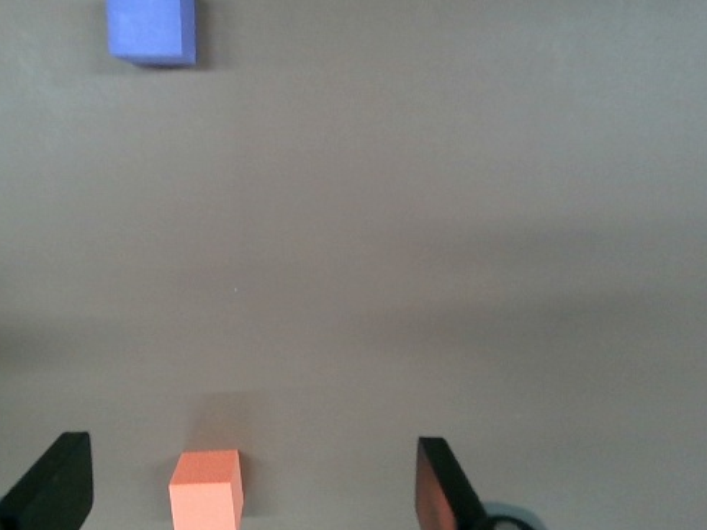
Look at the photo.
how far to strafe and how far to raise or lower to aim at the orange block at pixel (x=208, y=496)
In m, please. Digits only. Count right and up as positive.
Answer: -0.070, -0.224
What 3D move, in the hand's own frame, puts the fingertips on the purple block at pixel (x=149, y=19), in m? Digits only. Use signs: + is right and up and forward.
Answer: -0.104, 0.206, 0.307
Would a 0.19 metres advance of the TCP along its approach vector fall short of the orange block at pixel (x=208, y=496)? Write 1 for yes and 0 for no.
Answer: 1
